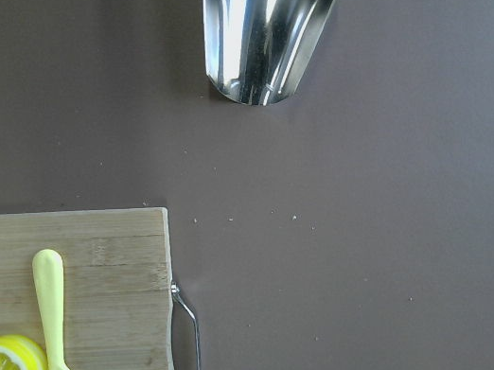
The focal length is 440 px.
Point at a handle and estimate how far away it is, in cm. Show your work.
Position in the image: (48, 274)
Edge pixels: (47, 249), (48, 362)
Apparent span = sqrt((48 - 47)**2 + (362 - 249)**2) = 113 px
Real span ~ 9.3 cm
Depth = focal length * real span / apparent span = 440 * 9.3 / 113 = 36.2 cm
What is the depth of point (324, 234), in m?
0.361
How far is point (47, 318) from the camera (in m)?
0.342
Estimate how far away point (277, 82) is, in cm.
33.4
